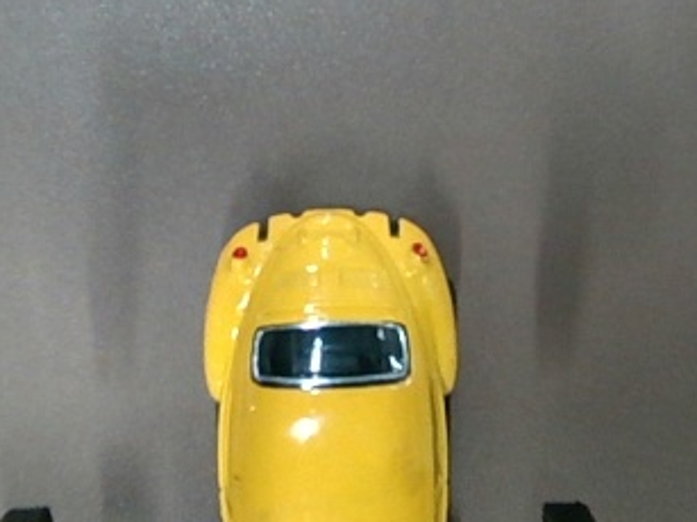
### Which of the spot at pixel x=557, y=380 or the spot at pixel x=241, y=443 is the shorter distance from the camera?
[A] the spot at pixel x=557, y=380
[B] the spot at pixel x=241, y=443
B

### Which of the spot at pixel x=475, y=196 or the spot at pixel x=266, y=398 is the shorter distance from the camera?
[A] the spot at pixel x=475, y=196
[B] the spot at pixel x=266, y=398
B

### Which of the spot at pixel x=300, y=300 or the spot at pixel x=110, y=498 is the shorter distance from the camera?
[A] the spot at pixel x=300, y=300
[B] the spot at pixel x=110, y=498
A

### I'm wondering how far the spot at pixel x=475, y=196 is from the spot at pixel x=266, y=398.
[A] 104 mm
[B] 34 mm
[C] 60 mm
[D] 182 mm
C

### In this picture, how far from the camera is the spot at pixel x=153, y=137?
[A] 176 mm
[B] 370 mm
A

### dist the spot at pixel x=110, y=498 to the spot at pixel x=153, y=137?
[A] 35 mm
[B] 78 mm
B

